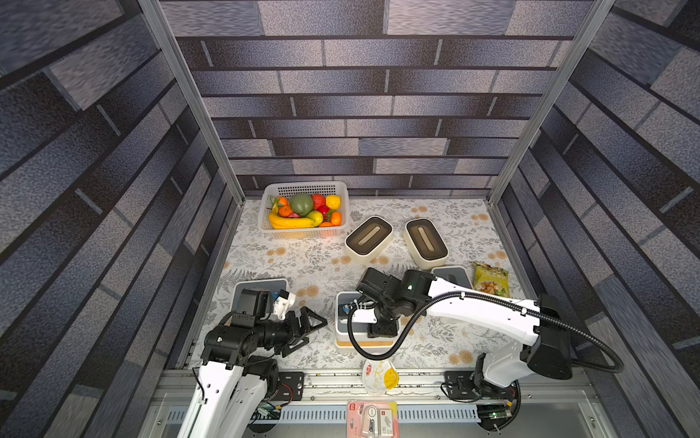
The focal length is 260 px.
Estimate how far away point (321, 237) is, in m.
1.08
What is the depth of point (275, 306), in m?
0.68
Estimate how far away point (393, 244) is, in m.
1.08
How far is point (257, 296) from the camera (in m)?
0.58
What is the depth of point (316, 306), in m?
0.91
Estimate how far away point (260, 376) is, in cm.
64.2
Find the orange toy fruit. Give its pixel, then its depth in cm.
(336, 218), 108.5 cm
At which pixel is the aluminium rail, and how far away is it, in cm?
(414, 380), 78.1 cm
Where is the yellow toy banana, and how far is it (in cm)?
(277, 222), 102.0 cm
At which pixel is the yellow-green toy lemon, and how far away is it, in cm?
(316, 215), 106.1 cm
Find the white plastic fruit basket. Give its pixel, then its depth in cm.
(289, 209), 109.7 cm
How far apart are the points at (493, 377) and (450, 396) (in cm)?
17.8
